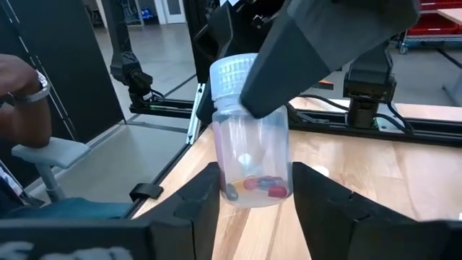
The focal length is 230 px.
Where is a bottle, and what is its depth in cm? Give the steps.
Location: (250, 138)
Opposite edges: (214, 134), (287, 126)
Size in pixels = sqrt((287 - 214)^2 + (134 - 126)^2) = 73 px
True size ≈ 3.0 cm
Distance from the camera = focal length * true size / size in pixels = 230 * 3.0 / 73 = 9.5 cm
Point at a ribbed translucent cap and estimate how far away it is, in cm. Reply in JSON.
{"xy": [229, 68], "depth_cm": 9.5}
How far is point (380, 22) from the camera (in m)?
0.093
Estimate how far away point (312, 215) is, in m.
0.082
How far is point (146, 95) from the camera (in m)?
0.695
